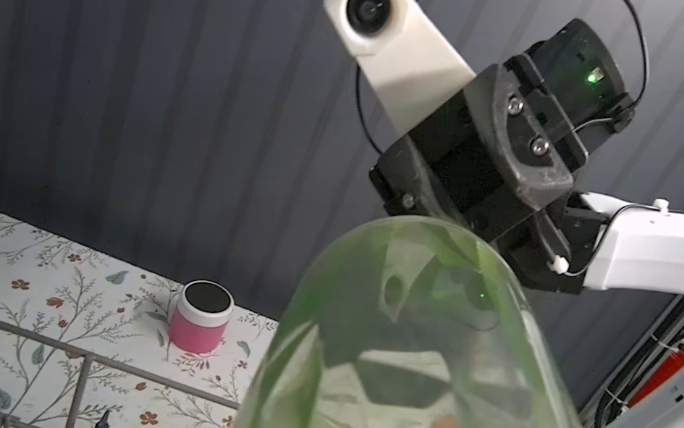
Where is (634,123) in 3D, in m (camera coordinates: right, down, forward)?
(0.388, -0.112, 0.606)

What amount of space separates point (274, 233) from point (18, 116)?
0.33m

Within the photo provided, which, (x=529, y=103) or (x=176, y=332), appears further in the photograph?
(x=176, y=332)

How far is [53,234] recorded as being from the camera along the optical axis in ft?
2.20

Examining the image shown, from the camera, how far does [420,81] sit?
9.83 inches

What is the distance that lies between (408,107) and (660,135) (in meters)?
0.53

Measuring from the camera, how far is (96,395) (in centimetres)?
50.7

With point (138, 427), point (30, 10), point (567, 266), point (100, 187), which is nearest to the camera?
point (567, 266)

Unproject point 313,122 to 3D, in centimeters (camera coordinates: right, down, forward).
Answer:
(-3.1, -10.7, 63.6)

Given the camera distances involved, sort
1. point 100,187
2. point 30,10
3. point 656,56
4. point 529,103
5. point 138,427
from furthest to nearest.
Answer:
1. point 100,187
2. point 30,10
3. point 656,56
4. point 138,427
5. point 529,103

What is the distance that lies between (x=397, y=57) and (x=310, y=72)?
38.4cm

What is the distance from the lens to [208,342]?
0.60 meters

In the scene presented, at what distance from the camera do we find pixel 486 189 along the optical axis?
0.25 m

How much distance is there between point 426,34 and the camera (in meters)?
0.24

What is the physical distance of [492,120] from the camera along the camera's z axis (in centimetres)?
19.7

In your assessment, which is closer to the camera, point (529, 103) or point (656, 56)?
point (529, 103)

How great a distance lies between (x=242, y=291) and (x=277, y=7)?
374 millimetres

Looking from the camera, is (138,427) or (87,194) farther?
(87,194)

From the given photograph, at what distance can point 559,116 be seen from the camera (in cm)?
23.8

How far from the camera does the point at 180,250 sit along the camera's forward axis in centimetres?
72.6

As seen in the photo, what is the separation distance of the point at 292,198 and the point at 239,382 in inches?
9.17

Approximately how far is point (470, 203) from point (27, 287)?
1.757ft

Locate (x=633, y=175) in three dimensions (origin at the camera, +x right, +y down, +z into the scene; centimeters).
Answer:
(40.7, -5.0, 63.3)
